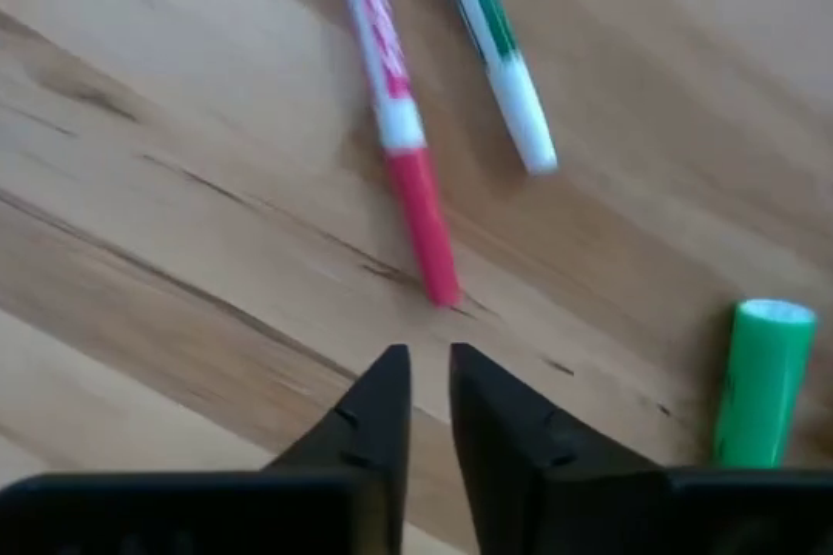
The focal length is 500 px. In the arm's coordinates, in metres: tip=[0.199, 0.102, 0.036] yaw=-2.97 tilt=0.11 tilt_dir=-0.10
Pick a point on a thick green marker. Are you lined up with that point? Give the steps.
Thick green marker: pixel (762, 384)
Spot straight below the gripper: (433, 296)
Error right in the picture ≈ 0.098 m
Error up in the picture ≈ -0.023 m
Picture right, in the arm's axes = (cos(yaw), sin(yaw)) = (cos(-2.97), sin(-2.97)) = (-0.985, -0.171)
Picture up, in the arm's axes = (-sin(yaw), cos(yaw)) = (0.171, -0.985)
Move = error right × picture right + error up × picture up = 0.098 × (-0.985, -0.171) + (-0.023) × (0.171, -0.985) = (-0.100, 0.006) m
Target = tip + move = (0.199, 0.102) + (-0.100, 0.006) = (0.099, 0.108) m
Length of the move = √((-0.100)² + 0.006²) = 0.100 m
Lined up (within 0.02 m)? 0.100 ≥ 0.02, so no
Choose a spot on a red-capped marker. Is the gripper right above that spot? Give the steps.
Red-capped marker: pixel (408, 201)
Spot straight below the gripper: (433, 296)
Error right in the picture ≈ -0.008 m
Error up in the picture ≈ 0.028 m
Picture right, in the arm's axes = (cos(yaw), sin(yaw)) = (cos(-2.97), sin(-2.97)) = (-0.985, -0.171)
Picture up, in the arm's axes = (-sin(yaw), cos(yaw)) = (0.171, -0.985)
Move = error right × picture right + error up × picture up = -0.008 × (-0.985, -0.171) + 0.028 × (0.171, -0.985) = (0.013, -0.026) m
Target = tip + move = (0.199, 0.102) + (0.013, -0.026) = (0.212, 0.076) m
Length of the move = √(0.013² + (-0.026)²) = 0.029 m
Lined up (within 0.02 m)? 0.029 ≥ 0.02, so no
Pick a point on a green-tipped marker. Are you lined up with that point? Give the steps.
Green-tipped marker: pixel (509, 85)
Spot straight below the gripper: (433, 296)
Error right in the picture ≈ 0.017 m
Error up in the picture ≈ 0.059 m
Picture right, in the arm's axes = (cos(yaw), sin(yaw)) = (cos(-2.97), sin(-2.97)) = (-0.985, -0.171)
Picture up, in the arm's axes = (-sin(yaw), cos(yaw)) = (0.171, -0.985)
Move = error right × picture right + error up × picture up = 0.017 × (-0.985, -0.171) + 0.059 × (0.171, -0.985) = (-0.007, -0.061) m
Target = tip + move = (0.199, 0.102) + (-0.007, -0.061) = (0.192, 0.041) m
Length of the move = √((-0.007)² + (-0.061)²) = 0.061 m
Lined up (within 0.02 m)? 0.061 ≥ 0.02, so no
